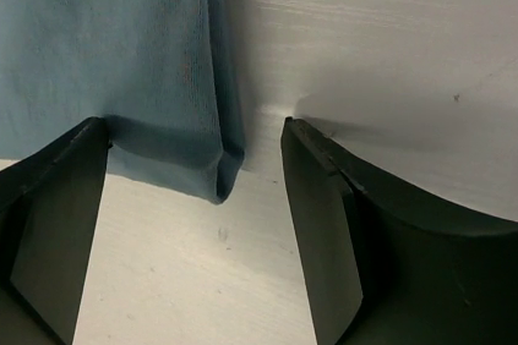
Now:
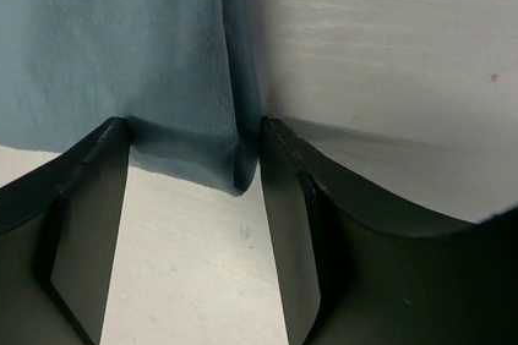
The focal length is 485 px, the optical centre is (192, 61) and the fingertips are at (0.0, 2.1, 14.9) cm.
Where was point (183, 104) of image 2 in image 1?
[168, 119]
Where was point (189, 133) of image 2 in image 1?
[173, 145]
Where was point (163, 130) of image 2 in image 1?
[146, 141]
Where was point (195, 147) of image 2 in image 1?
[178, 157]
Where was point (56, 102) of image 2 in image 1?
[40, 116]
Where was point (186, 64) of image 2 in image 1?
[173, 83]
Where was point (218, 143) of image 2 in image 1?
[202, 154]
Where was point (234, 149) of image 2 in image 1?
[218, 160]
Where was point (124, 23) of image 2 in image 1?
[110, 42]
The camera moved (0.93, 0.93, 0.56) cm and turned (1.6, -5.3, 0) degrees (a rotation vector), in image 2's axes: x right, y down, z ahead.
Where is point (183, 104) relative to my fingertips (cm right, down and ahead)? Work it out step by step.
Match in image 1: (168, 119)
Lens distortion: small
Without the rotation = (168, 119) rotated by (-1.6, 5.3, 0) degrees = (213, 133)
Shift in x = 213 - 183 = 30 px
Pixels from centre = 213 - 192 = 21 px
Depth = (focal length × move right - pixels from centre × move ahead) / shift = (485 × 0.93 - 21 × 0.56) / 30 = (451.05 - 11.76) / 30 = 439.29 / 30 = 14.6 cm
Right of the camera = (x - centre x) × depth / focal length = (183 - 192) × 14.6 / 485 = -0.3 cm
Down from the camera = (y - centre y) × depth / focal length = (104 - 61) × 14.6 / 485 = 1.3 cm
Offset = (right, down, depth) - fingertips = (-0.3, 1.3, 14.6) - (0.0, 2.1, 14.9) = (-0.3, -0.8, -0.3) cm
Between the fingers? yes
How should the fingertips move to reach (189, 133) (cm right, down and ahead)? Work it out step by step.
Match in image 1: (173, 145)
Lens distortion: small
Without the rotation = (173, 145) rotated by (-1.6, 5.3, 0) degrees = (218, 159)
Shift in x = 218 - 189 = 29 px
Pixels from centre = 218 - 192 = 26 px
Depth = (focal length × move right - pixels from centre × move ahead) / shift = (485 × 0.93 - 26 × 0.56) / 29 = (451.05 - 14.56) / 29 = 436.49 / 29 = 15.1 cm
Right of the camera = (x - centre x) × depth / focal length = (189 - 192) × 15.1 / 485 = -0.1 cm
Down from the camera = (y - centre y) × depth / focal length = (133 - 61) × 15.1 / 485 = 2.2 cm
Offset = (right, down, depth) - fingertips = (-0.1, 2.2, 15.1) - (0.0, 2.1, 14.9) = (-0.1, 0.1, 0.2) cm
Between the fingers? yes
